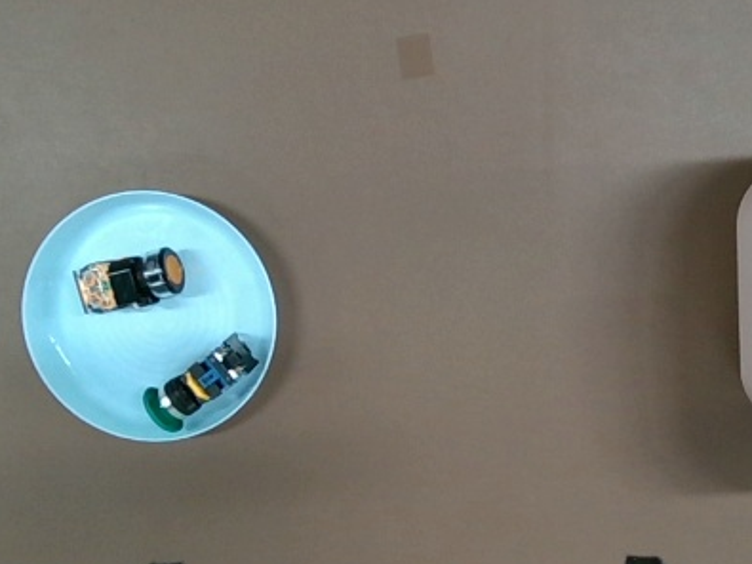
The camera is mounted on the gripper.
Query: How wide is the blue plate, so I know how far to open the claw?
[A] 187 millimeters
[B] 333 millimeters
Result: A
Query: What is the distance between the camera and the blue plate?
[A] 100 millimeters
[B] 558 millimeters
[C] 315 millimeters
[D] 178 millimeters
Result: B
